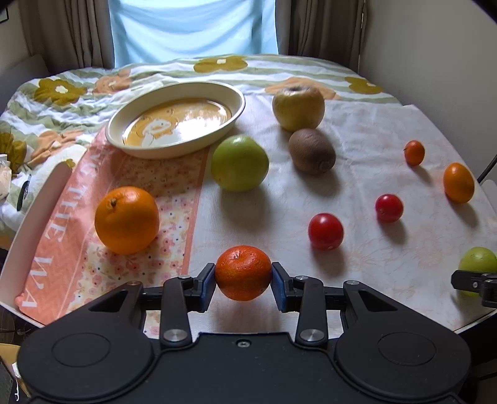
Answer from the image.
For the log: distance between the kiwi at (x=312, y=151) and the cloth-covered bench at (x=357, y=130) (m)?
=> 0.15
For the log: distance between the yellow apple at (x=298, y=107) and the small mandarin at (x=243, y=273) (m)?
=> 0.23
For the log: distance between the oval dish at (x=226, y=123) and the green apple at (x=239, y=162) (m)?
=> 0.08
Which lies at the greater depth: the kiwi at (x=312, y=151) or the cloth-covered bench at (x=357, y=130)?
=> cloth-covered bench
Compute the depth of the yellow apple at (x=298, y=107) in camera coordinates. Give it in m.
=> 0.27
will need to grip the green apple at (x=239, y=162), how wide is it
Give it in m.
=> 0.06
